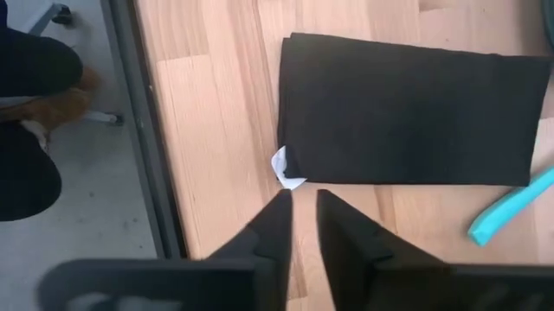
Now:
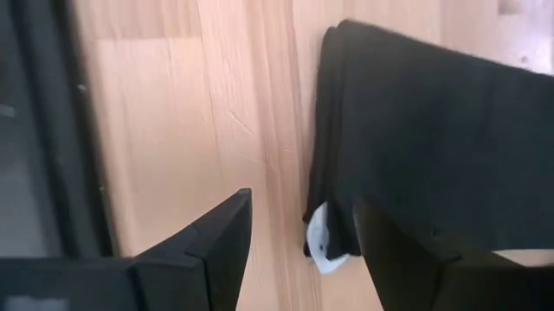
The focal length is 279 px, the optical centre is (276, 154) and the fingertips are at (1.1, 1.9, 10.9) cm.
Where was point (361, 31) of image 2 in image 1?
[304, 37]
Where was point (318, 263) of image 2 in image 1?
[282, 181]
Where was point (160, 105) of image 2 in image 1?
[190, 95]
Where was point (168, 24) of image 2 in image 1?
[191, 47]
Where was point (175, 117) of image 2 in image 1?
[198, 102]
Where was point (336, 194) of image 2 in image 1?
[289, 141]
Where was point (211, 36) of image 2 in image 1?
[215, 52]
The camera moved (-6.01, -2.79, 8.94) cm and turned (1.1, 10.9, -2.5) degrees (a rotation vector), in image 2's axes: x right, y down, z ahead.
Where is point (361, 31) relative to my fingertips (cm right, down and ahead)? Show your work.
Same point in image 1: (304, 37)
Lens distortion: small
With the camera's turn undone = (304, 37) rotated by (-1.1, -10.9, 2.5) degrees = (256, 44)
Parallax in x = 256 − 361 = -105 px
Pixels from centre = 256 − 276 = -20 px
Depth = (focal length × move right − pixels from centre × move ahead) / parallax = (279 × (-6.01) − (-20) × 8.94) / (-105) = (-1676.79 − (-178.8)) / (-105) = -1497.99 / (-105) = 14.3 cm
Right of the camera = (x − centre x) × depth / focal length = (361 − 276) × 14.3 / 279 = 4.4 cm
Down from the camera = (y − centre y) × depth / focal length = (31 − 154) × 14.3 / 279 = -6.3 cm
Offset = (right, down, depth) − fingertips = (4.4, -6.3, 14.3) − (1.1, 1.9, 10.9) = (3.3, -8.2, 3.4) cm
Would the fingertips close on that exact spot? no
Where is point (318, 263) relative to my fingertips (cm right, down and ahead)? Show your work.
Same point in image 1: (282, 181)
Lens distortion: small
With the camera's turn undone = (282, 181) rotated by (-1.1, -10.9, 2.5) degrees = (227, 186)
Parallax in x = 227 − 318 = -91 px
Pixels from centre = 227 − 276 = -49 px
Depth = (focal length × move right − pixels from centre × move ahead) / parallax = (279 × (-6.01) − (-49) × 8.94) / (-91) = (-1676.79 − (-438.06)) / (-91) = -1238.73 / (-91) = 13.6 cm
Right of the camera = (x − centre x) × depth / focal length = (318 − 276) × 13.6 / 279 = 2.0 cm
Down from the camera = (y − centre y) × depth / focal length = (263 − 154) × 13.6 / 279 = 5.3 cm
Offset = (right, down, depth) − fingertips = (2.0, 5.3, 13.6) − (1.1, 1.9, 10.9) = (0.9, 3.4, 2.7) cm
Would the fingertips close on that exact spot? no
